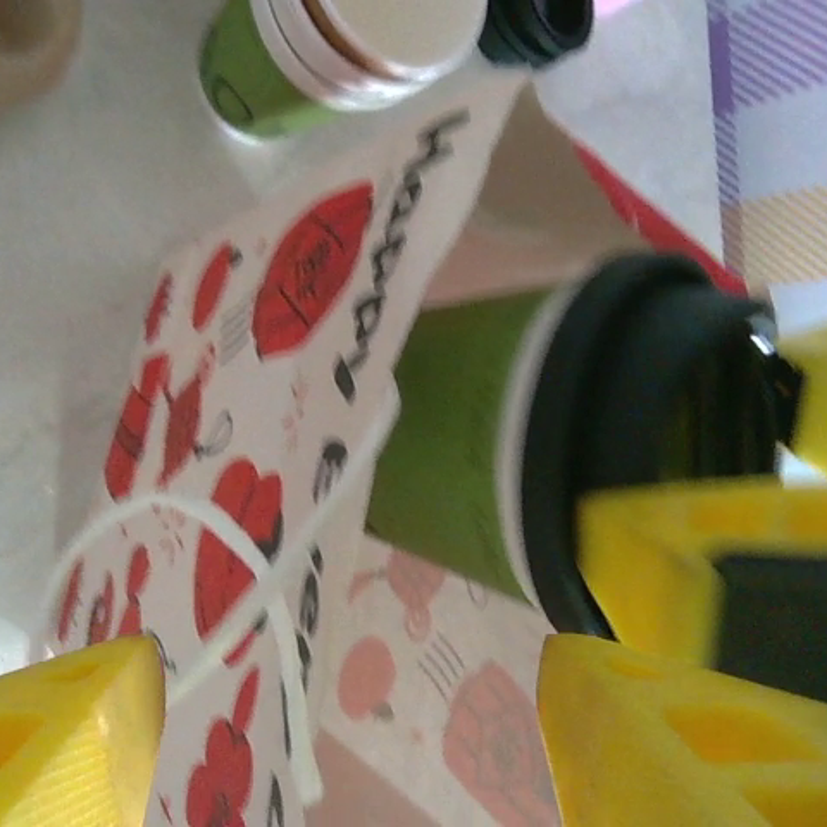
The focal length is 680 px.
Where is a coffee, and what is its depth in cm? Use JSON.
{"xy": [466, 448], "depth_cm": 14.0}
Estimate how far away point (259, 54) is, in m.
0.29
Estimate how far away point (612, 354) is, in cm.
12.7
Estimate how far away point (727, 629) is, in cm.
9.1
